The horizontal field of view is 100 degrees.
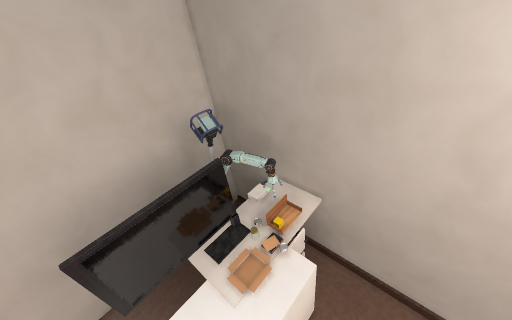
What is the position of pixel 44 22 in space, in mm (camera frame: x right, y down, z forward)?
(-1263, -821, 1287)

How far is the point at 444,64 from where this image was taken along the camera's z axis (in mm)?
955

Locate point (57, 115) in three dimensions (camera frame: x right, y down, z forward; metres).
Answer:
(-1.347, -0.302, 1.462)

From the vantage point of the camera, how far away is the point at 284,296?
4.545 ft

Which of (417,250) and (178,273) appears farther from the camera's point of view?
(178,273)

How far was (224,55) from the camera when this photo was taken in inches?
72.92

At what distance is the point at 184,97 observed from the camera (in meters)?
2.10

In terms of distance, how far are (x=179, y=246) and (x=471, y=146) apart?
1725 mm

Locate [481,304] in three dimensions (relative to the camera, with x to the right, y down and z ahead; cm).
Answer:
(152.2, 97.6, 145.5)

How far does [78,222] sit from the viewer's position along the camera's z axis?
69.52 inches

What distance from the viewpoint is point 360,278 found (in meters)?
2.16

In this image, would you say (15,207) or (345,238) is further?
(345,238)

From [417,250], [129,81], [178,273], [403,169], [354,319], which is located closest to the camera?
[403,169]

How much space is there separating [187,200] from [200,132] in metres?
0.68

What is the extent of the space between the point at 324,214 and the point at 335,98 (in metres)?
1.16

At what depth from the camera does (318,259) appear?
7.760 ft

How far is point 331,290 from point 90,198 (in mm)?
2333

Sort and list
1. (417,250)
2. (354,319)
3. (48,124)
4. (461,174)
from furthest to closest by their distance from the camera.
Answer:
(354,319) → (417,250) → (48,124) → (461,174)

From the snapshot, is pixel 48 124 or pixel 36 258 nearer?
pixel 48 124

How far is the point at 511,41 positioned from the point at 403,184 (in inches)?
32.71

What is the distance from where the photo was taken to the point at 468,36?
2.838ft

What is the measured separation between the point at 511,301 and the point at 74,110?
10.122 ft

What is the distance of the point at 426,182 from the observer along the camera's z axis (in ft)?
4.18
